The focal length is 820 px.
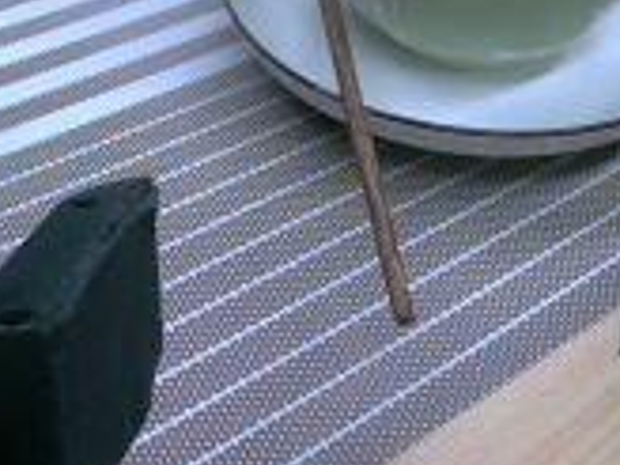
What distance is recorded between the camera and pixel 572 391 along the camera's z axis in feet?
0.863

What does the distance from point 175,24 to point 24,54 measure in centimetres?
7.7

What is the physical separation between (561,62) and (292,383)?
18.5cm

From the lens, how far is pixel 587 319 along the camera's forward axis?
0.288 m

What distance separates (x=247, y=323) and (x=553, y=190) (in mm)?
144

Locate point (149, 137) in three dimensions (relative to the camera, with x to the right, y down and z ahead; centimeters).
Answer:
(-6.0, -3.6, 30.9)

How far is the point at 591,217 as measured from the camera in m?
0.321

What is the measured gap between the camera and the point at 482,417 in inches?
9.76

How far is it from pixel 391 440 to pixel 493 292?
74 mm

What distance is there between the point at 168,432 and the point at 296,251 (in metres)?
0.085

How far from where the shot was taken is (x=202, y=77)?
1.148ft

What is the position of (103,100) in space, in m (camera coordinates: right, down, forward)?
(-0.080, -0.052, 0.319)

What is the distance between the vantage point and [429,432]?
241 millimetres

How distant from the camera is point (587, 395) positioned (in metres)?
0.264

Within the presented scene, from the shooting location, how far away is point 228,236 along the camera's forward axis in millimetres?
279

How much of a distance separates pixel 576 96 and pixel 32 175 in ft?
0.680

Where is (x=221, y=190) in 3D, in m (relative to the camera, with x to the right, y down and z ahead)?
(-0.032, -0.015, 0.296)

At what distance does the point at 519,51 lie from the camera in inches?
12.66
